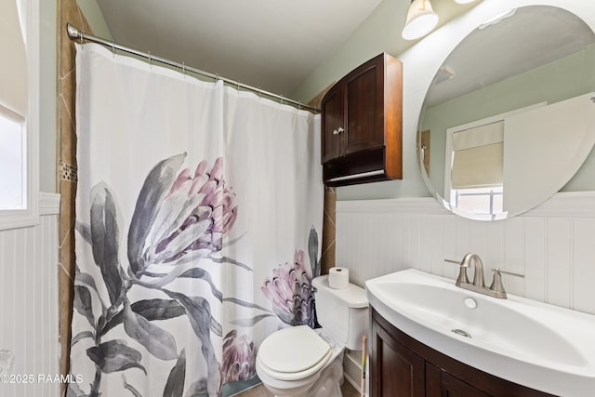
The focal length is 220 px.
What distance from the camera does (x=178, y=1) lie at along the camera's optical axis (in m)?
1.32

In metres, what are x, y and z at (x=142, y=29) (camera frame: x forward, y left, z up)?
(1.55, 1.11, 1.21)

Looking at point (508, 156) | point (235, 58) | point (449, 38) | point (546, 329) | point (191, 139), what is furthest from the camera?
point (235, 58)

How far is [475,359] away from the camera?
51 cm

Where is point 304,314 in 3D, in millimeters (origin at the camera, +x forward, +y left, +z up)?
(1654, -53, -886)

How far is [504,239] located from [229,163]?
144 centimetres

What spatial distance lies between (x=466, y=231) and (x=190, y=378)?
163 centimetres

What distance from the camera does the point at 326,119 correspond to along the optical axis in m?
1.56

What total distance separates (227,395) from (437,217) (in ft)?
5.55

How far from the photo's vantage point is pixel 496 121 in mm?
869

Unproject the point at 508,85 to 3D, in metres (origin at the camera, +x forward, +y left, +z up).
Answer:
(0.85, -0.83, 0.45)

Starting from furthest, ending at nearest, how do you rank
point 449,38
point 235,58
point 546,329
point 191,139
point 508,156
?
1. point 235,58
2. point 191,139
3. point 449,38
4. point 508,156
5. point 546,329

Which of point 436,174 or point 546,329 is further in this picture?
point 436,174

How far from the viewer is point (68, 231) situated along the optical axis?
3.33 feet

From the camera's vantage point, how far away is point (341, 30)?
1.52m

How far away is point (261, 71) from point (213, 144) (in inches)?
43.9

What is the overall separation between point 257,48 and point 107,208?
5.06 feet

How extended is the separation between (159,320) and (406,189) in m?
1.53

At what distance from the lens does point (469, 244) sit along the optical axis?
0.93 metres

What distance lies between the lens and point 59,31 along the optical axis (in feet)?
3.09

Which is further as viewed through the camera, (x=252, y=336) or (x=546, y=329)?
(x=252, y=336)

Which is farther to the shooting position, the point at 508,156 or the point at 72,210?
the point at 72,210

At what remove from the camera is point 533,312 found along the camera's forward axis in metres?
0.67
